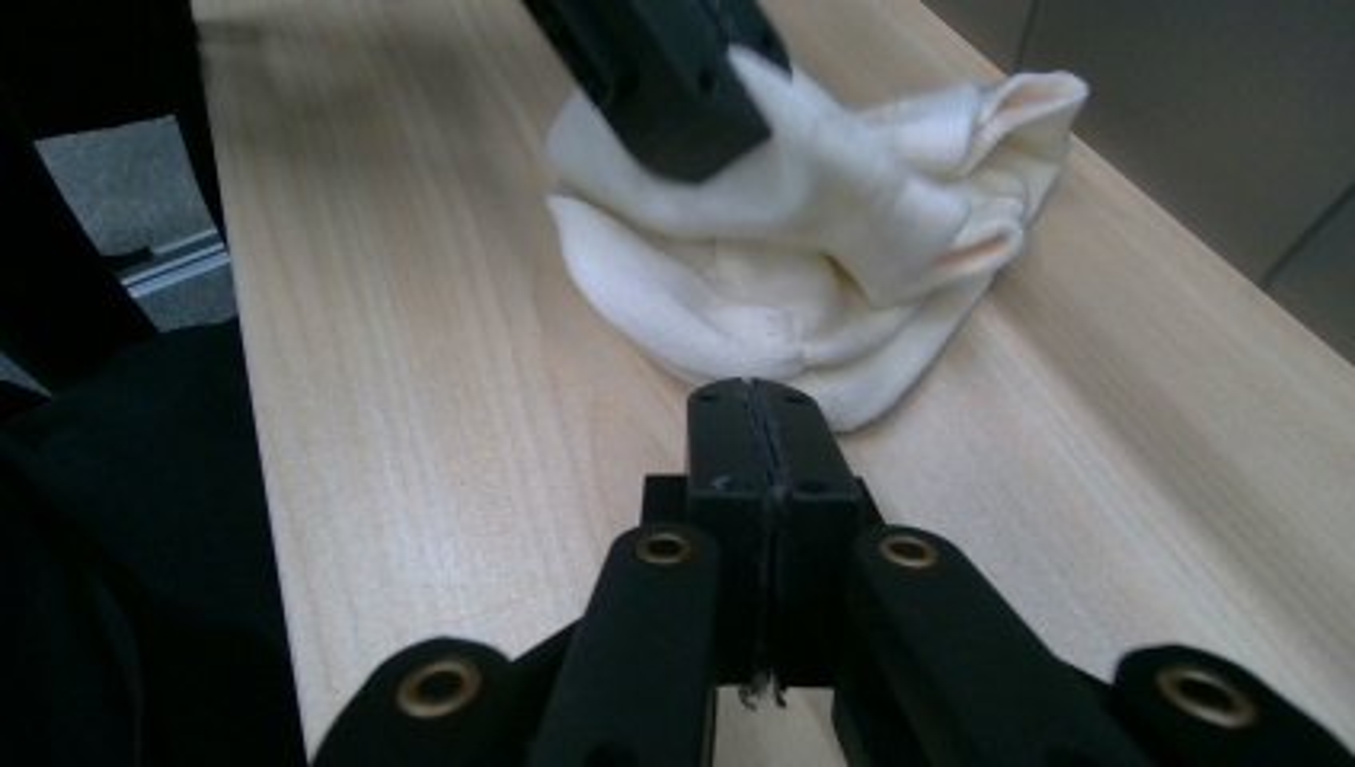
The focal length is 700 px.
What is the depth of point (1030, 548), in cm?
11.9
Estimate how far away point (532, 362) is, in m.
0.15
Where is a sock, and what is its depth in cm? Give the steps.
Position in the image: (800, 273)
Edge pixels: (557, 221), (1013, 257)
Size in pixels = √((1013 - 557)² + (257 - 221)²) = 457 px
True size ≈ 8.9 cm
Distance from the camera = focal length · true size / size in pixels = 700 · 8.9 / 457 = 13.6 cm
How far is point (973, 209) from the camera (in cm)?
14.1
